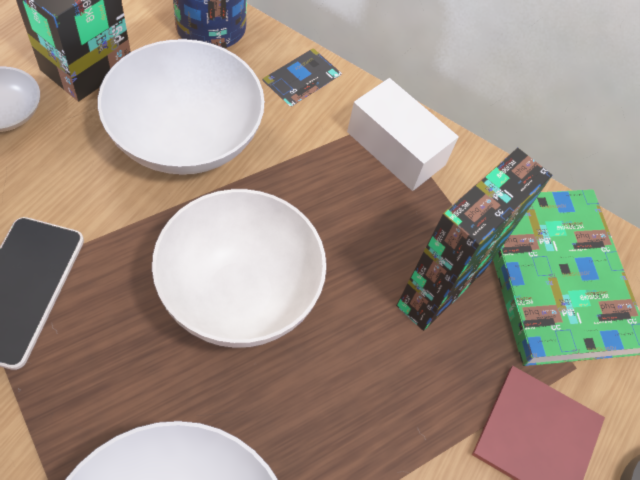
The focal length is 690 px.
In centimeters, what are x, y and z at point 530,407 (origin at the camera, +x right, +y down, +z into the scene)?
(20.0, 15.9, 65.4)

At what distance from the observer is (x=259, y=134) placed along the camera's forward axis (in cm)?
79.2

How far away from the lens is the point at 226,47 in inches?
33.17

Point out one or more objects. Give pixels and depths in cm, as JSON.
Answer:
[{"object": "bowl", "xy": [181, 106], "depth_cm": 79.3}]

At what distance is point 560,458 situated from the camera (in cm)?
63.4

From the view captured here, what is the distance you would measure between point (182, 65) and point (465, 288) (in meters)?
0.40

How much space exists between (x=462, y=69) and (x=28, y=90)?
62.2 cm

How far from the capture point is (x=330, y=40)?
1.18 metres

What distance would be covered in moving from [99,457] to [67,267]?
0.21 meters

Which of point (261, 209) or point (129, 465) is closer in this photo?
point (129, 465)

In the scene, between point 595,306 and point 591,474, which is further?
point 595,306

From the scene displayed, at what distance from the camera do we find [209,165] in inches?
27.53

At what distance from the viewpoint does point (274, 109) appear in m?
0.81

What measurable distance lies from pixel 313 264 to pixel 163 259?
0.466 feet

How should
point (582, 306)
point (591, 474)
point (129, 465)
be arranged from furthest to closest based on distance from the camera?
point (582, 306), point (591, 474), point (129, 465)

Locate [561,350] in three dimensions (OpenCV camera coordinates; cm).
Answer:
(23.5, 10.7, 66.9)

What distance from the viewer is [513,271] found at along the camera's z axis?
2.320ft

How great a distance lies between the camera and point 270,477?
54.7 centimetres
